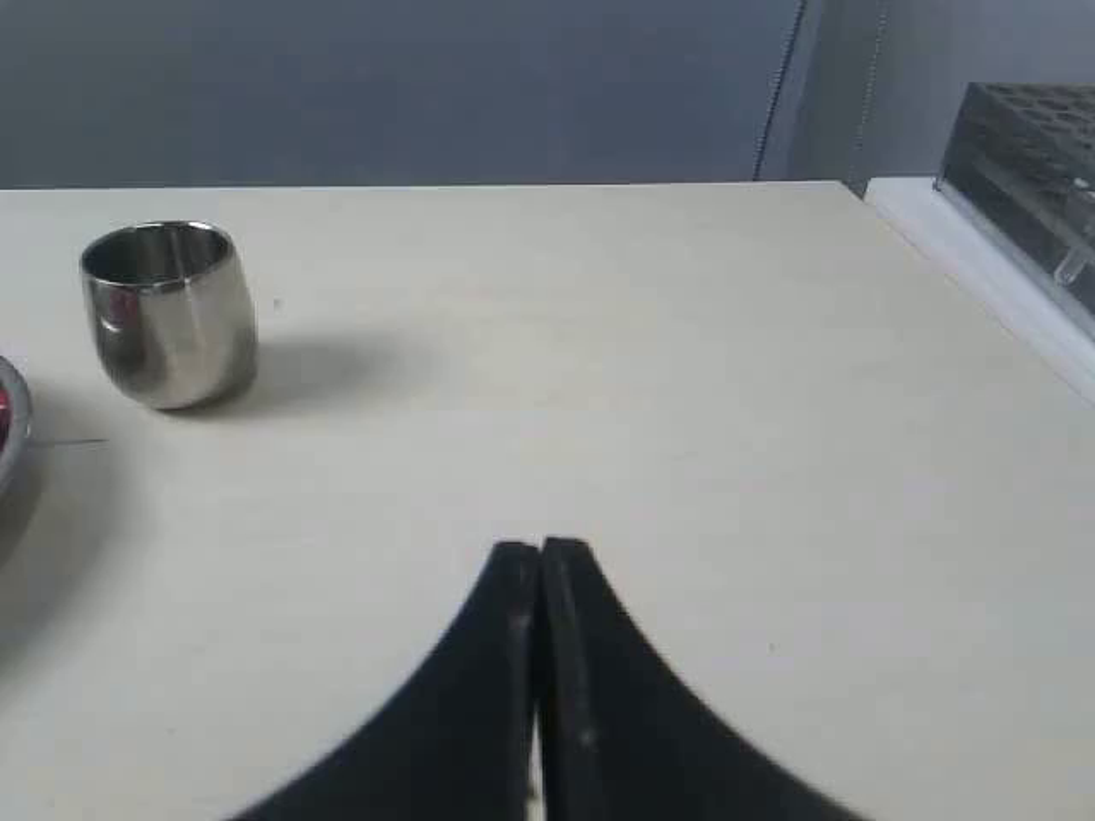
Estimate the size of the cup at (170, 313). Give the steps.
True span ~ 9.5 cm
Edge pixels: (154, 223), (188, 410)
Apparent span = sqrt((188 - 154)**2 + (410 - 223)**2) = 190 px
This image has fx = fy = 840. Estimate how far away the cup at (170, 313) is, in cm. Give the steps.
Distance = focal length * true span / apparent span = 840 * 9.5 / 190 = 42.0 cm
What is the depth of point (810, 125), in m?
1.02
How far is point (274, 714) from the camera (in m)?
0.29
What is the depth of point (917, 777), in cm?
28.4
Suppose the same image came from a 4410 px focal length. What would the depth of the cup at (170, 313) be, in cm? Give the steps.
Distance = focal length * true span / apparent span = 4410 * 9.5 / 190 = 220.5 cm
